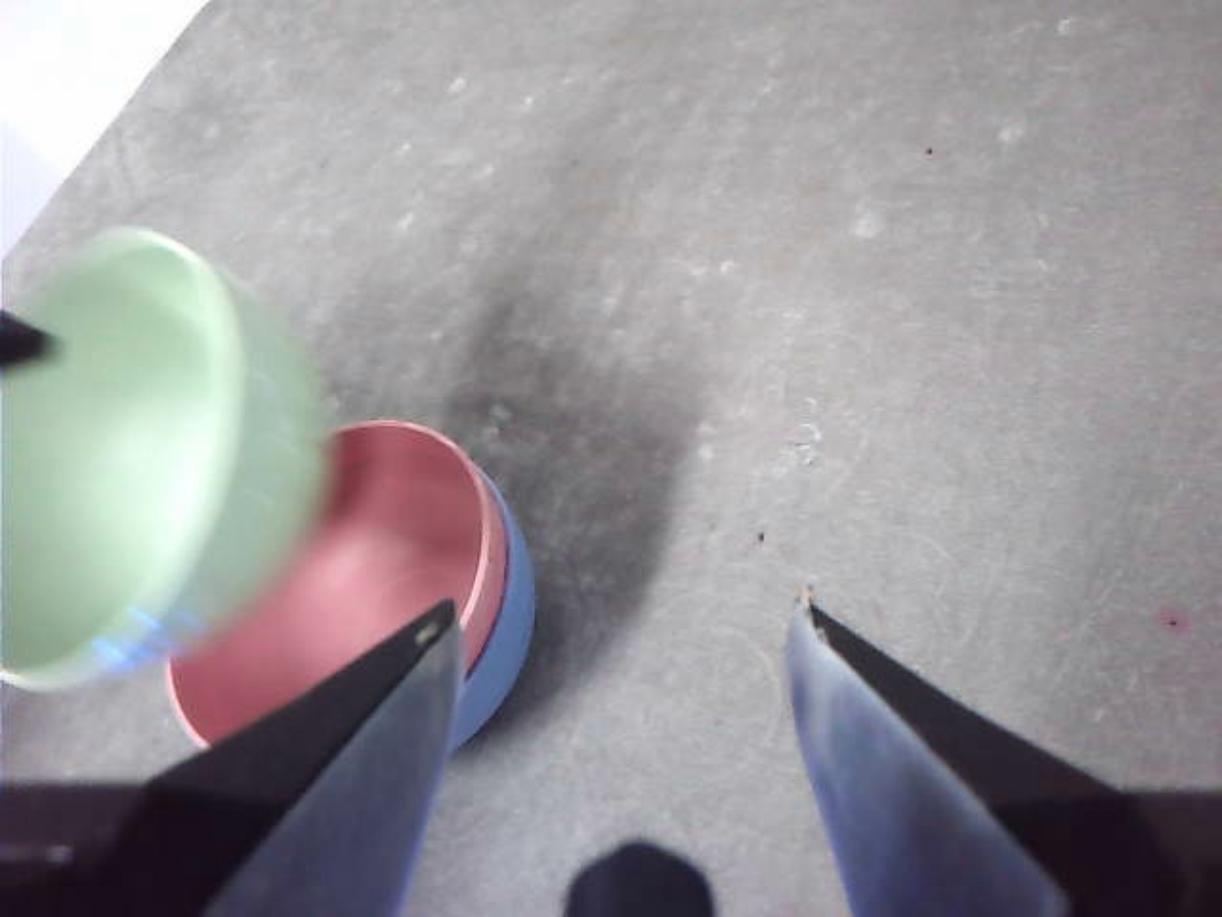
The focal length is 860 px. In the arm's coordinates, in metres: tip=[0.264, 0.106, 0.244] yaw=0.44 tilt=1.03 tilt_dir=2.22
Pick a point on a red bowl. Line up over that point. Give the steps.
Red bowl: at (409, 535)
Going straight down, the gripper lands at: (818, 886)
Error right in the picture ≈ -0.175 m
Error up in the picture ≈ 0.156 m
Picture right, in the arm's axes = (cos(yaw), sin(yaw)) = (cos(0.44), sin(0.44)) = (0.905, 0.426)
Picture up, in the arm's axes = (-sin(yaw), cos(yaw)) = (-0.426, 0.905)
Move = error right × picture right + error up × picture up = -0.175 × (0.905, 0.426) + 0.156 × (-0.426, 0.905) = (-0.225, 0.067) m
Target = tip + move = (0.264, 0.106) + (-0.225, 0.067) = (0.039, 0.173) m
Length of the move = √((-0.225)² + 0.067²) = 0.235 m
Lined up to begin with (within 0.02 m)? 0.235 ≥ 0.02, so no
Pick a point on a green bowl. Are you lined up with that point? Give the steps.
Green bowl: at (163, 453)
Going straight down, the gripper lands at: (818, 886)
Error right in the picture ≈ -0.228 m
Error up in the picture ≈ 0.145 m
Picture right, in the arm's axes = (cos(yaw), sin(yaw)) = (cos(0.44), sin(0.44)) = (0.905, 0.426)
Picture up, in the arm's axes = (-sin(yaw), cos(yaw)) = (-0.426, 0.905)
Move = error right × picture right + error up × picture up = -0.228 × (0.905, 0.426) + 0.145 × (-0.426, 0.905) = (-0.268, 0.034) m
Target = tip + move = (0.264, 0.106) + (-0.268, 0.034) = (-0.004, 0.140) m
Length of the move = √((-0.268)² + 0.034²) = 0.270 m
Lined up (within 0.02 m)? 0.270 ≥ 0.02, so no
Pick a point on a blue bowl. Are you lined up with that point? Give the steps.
Blue bowl: at (485, 688)
Going straight down, the gripper lands at: (818, 886)
Error right in the picture ≈ -0.113 m
Error up in the picture ≈ 0.064 m
Picture right, in the arm's axes = (cos(yaw), sin(yaw)) = (cos(0.44), sin(0.44)) = (0.905, 0.426)
Picture up, in the arm's axes = (-sin(yaw), cos(yaw)) = (-0.426, 0.905)
Move = error right × picture right + error up × picture up = -0.113 × (0.905, 0.426) + 0.064 × (-0.426, 0.905) = (-0.130, 0.010) m
Target = tip + move = (0.264, 0.106) + (-0.130, 0.010) = (0.134, 0.116) m
Length of the move = √((-0.130)² + 0.010²) = 0.130 m
Lined up (within 0.02 m)? 0.130 ≥ 0.02, so no
